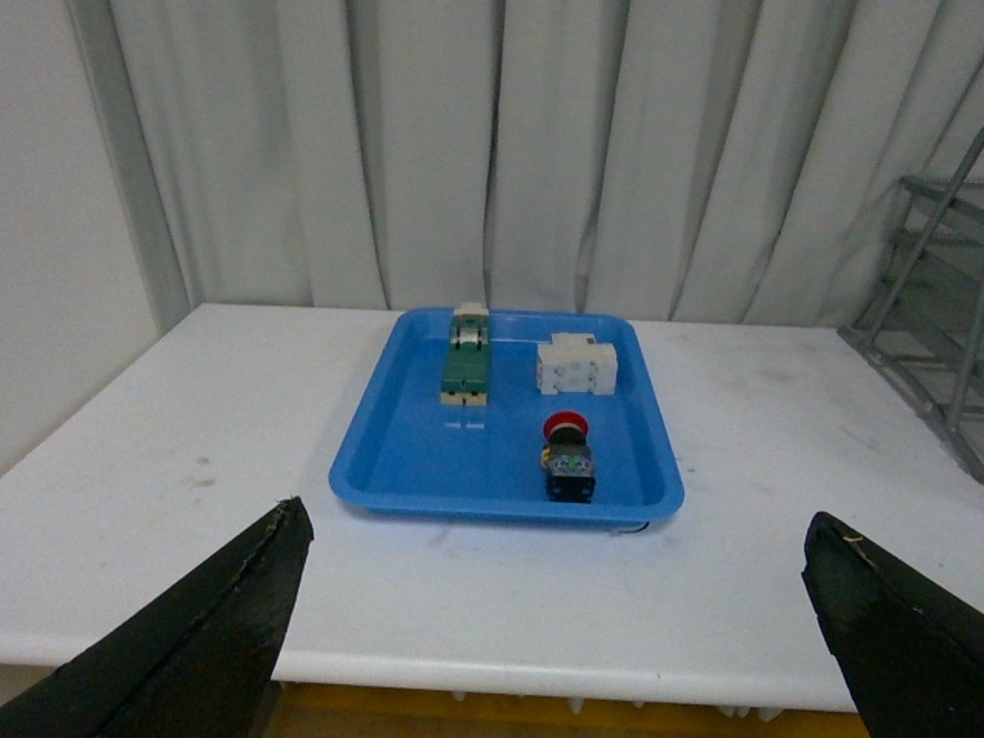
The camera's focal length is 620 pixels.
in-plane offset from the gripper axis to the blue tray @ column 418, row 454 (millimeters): 70 left, 251 down
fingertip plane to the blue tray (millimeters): 346
